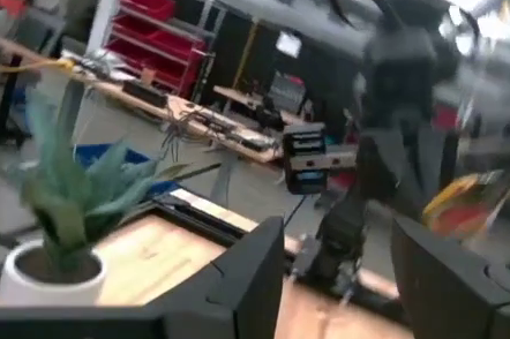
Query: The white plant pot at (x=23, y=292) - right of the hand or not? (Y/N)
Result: N.
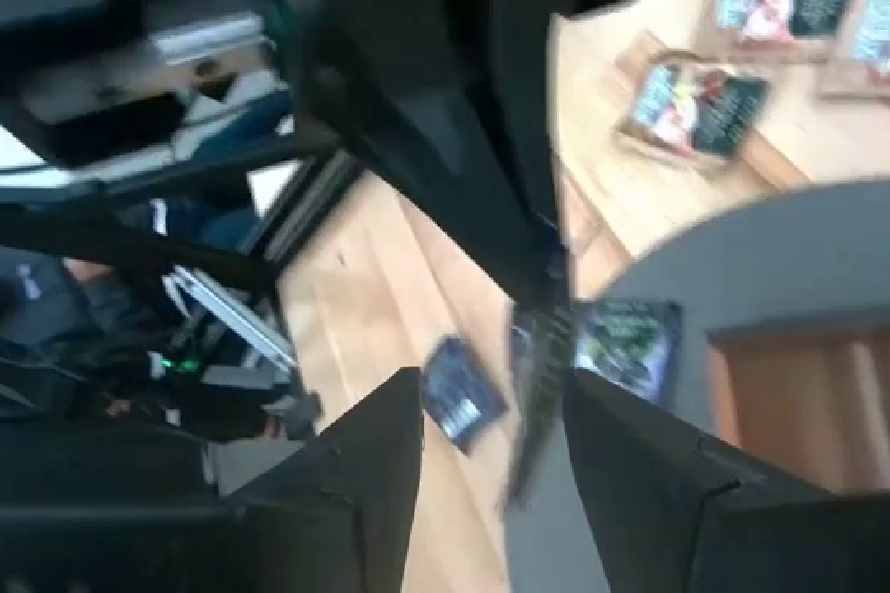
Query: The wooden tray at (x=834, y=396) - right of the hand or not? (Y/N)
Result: Y.
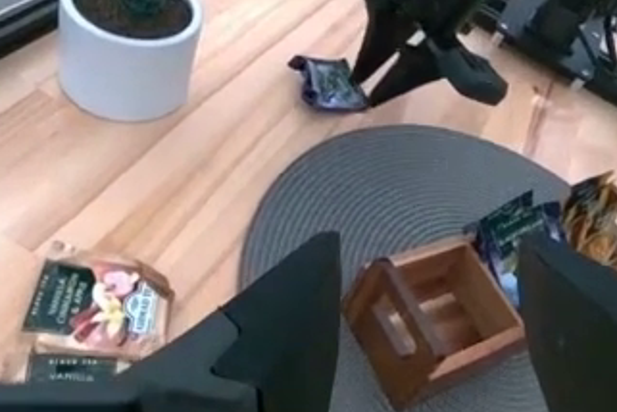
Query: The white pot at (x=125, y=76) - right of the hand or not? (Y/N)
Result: N.
